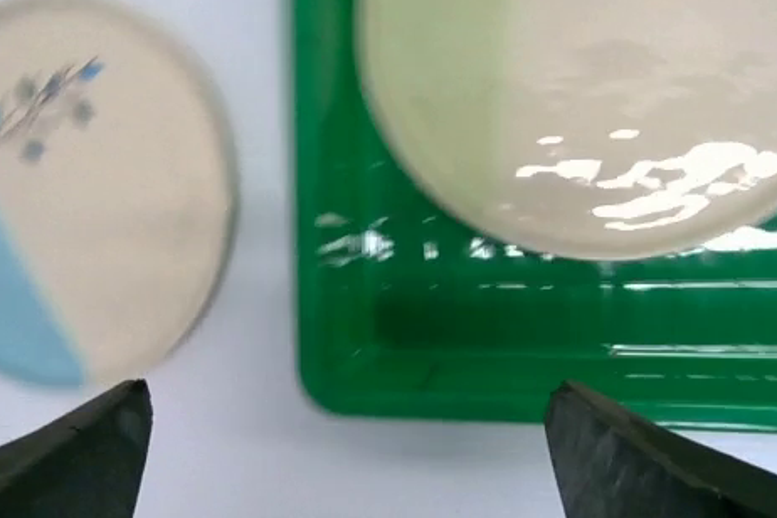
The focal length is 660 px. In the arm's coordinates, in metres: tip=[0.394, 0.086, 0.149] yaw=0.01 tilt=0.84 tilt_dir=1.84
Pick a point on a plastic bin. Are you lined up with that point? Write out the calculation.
Plastic bin: at (483, 342)
Spot straight below the gripper: (450, 326)
Gap right in the picture ≈ 0.015 m
Gap up in the picture ≈ -0.007 m
Picture right, in the arm's axes = (cos(yaw), sin(yaw)) = (cos(0.01), sin(0.01)) = (1.000, 0.010)
Picture up, in the arm's axes = (-sin(yaw), cos(yaw)) = (-0.010, 1.000)
Move = gap right × picture right + gap up × picture up = 0.015 × (1.000, 0.010) + (-0.007) × (-0.010, 1.000) = (0.015, -0.007) m
Goal = tip + move = (0.394, 0.086) + (0.015, -0.007) = (0.409, 0.079) m
Length of the move = √(0.015² + (-0.007)²) = 0.017 m
Lined up (within 0.02 m)? 0.017 < 0.02, so yes
